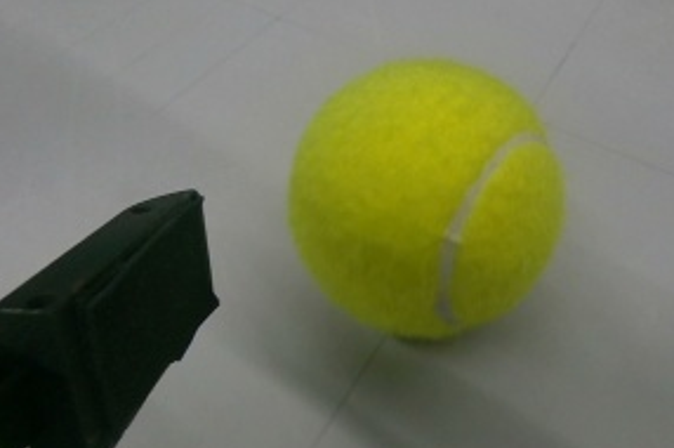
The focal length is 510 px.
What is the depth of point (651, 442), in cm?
12.6
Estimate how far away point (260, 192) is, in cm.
16.9
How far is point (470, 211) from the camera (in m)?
0.097
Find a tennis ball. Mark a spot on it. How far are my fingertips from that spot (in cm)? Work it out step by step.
Where the fingertips would meet: pixel (444, 237), depth: about 11.2 cm
Tennis ball: pixel (425, 199), depth: about 9.7 cm
Forward = object depth - fingertip depth = 9.7 - 11.2 = -1.5 cm
Right of the fingertips: about -0.5 cm
Down from the fingertips: about -0.8 cm
Straight-line distance = sqrt(forward^2 + right^2 + down^2) = sqrt((-1.5)^2 + (-0.5)^2 + (-0.8)^2) = 1.8 cm
